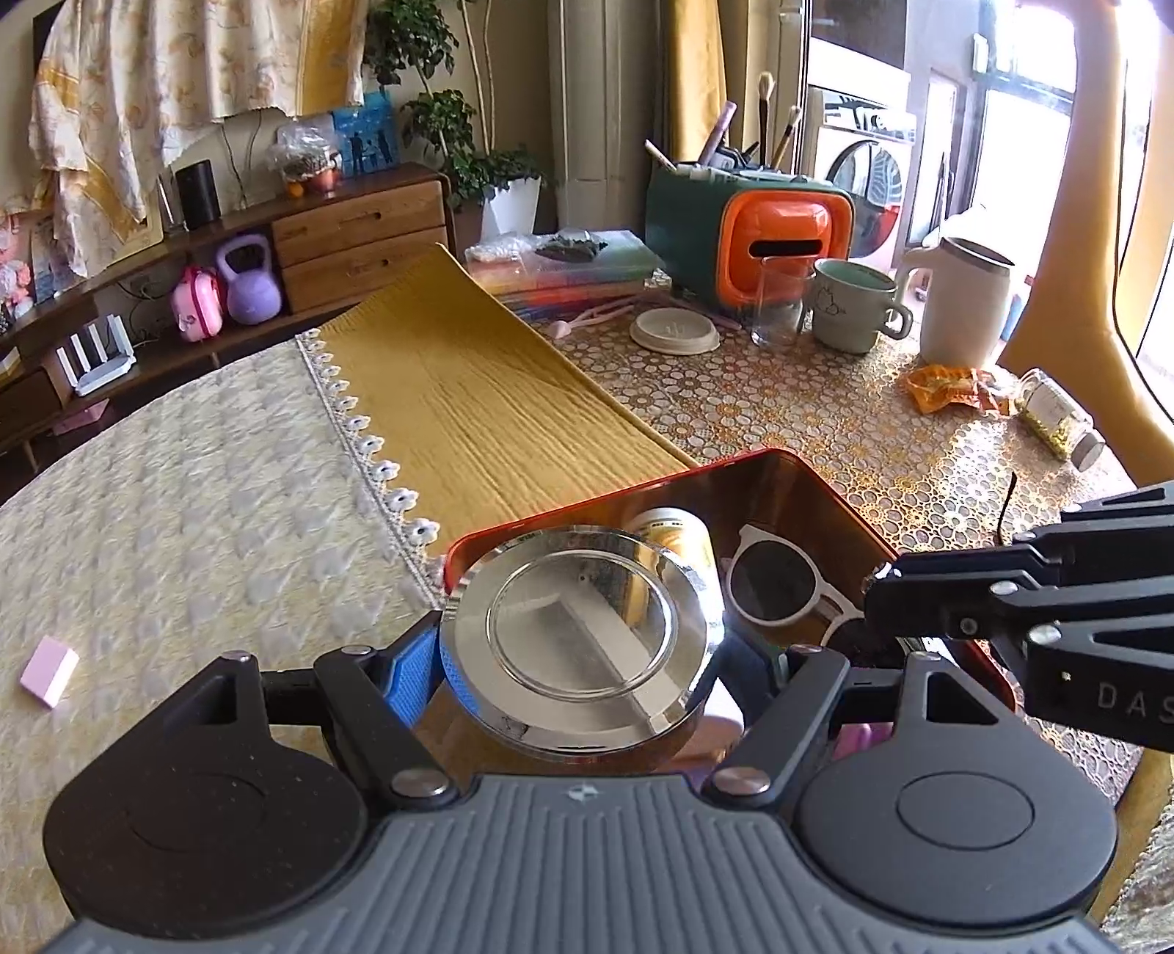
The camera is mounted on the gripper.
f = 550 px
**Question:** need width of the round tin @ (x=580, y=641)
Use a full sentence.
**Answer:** From the image, the width of the round tin @ (x=580, y=641) is estimated at 6.6 centimetres.

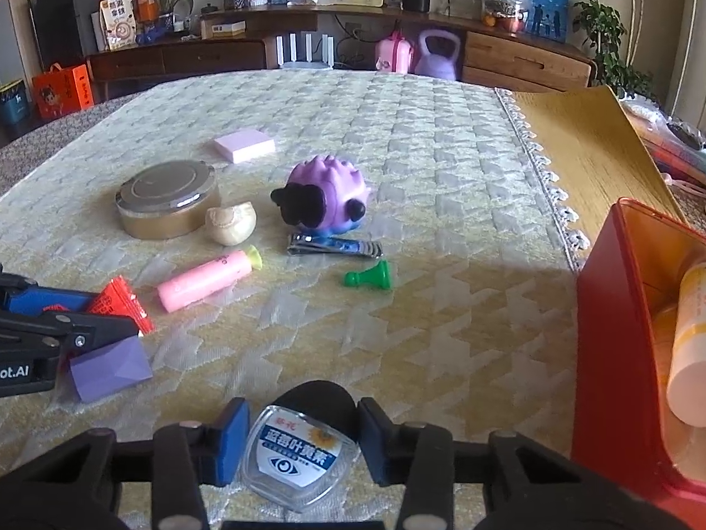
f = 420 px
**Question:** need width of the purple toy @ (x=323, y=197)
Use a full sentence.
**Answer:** From the image, the width of the purple toy @ (x=323, y=197) is estimated at 5.3 centimetres.

